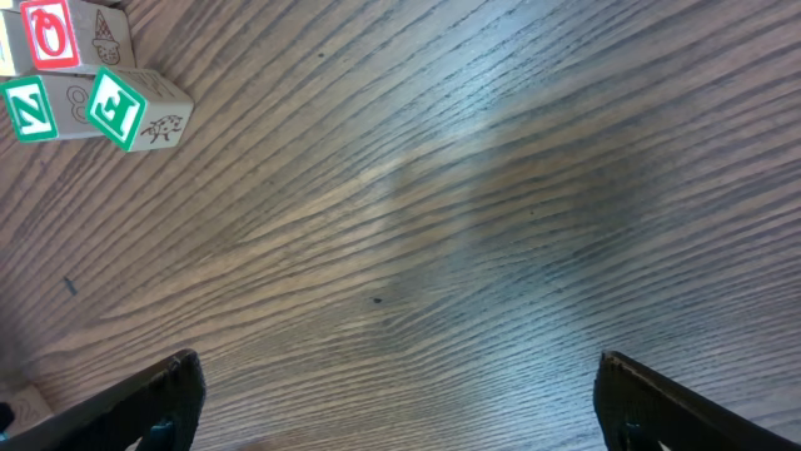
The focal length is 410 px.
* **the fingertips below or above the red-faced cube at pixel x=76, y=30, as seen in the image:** below
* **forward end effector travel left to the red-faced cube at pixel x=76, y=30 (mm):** 134
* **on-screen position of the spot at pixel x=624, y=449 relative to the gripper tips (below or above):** below
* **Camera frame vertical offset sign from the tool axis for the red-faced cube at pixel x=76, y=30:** up
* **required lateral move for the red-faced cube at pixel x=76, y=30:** left
